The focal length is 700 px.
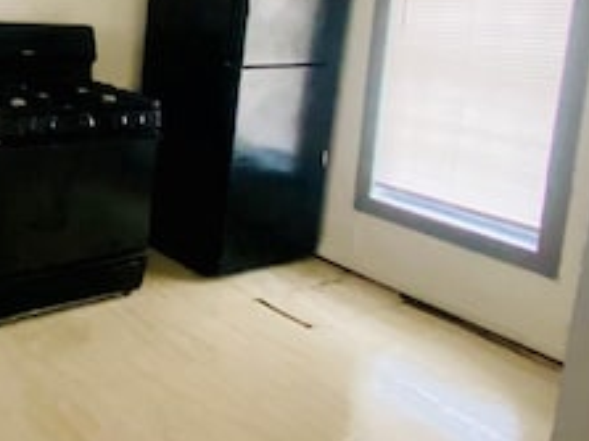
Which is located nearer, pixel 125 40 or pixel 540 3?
pixel 540 3

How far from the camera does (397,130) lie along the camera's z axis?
11.7ft

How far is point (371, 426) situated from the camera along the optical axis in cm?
260

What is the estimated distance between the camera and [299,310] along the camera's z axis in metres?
3.37

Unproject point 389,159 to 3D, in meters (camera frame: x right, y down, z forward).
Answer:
(0.42, -0.31, 3.64)

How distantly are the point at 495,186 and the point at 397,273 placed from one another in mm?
638

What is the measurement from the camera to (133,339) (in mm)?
2836

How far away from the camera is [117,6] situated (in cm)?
352

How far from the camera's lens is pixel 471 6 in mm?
3228

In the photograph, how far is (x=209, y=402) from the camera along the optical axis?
2.54 metres

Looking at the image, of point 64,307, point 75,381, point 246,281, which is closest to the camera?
point 75,381

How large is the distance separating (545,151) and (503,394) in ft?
3.16

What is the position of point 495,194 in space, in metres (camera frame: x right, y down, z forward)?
(0.80, -0.14, 3.36)

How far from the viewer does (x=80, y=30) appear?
3298mm

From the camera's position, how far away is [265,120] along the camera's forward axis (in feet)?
11.2

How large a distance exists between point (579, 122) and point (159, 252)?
1.99 meters

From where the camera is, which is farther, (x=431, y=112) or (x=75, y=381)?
(x=431, y=112)

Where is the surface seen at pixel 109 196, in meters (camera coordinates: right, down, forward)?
(-0.79, -0.10, 2.93)

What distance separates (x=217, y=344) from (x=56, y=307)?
0.69 m

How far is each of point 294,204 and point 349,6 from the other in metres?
1.03

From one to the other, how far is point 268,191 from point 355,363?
96 cm

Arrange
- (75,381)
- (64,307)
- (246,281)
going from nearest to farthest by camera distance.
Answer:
(75,381), (64,307), (246,281)

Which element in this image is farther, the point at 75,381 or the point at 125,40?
the point at 125,40
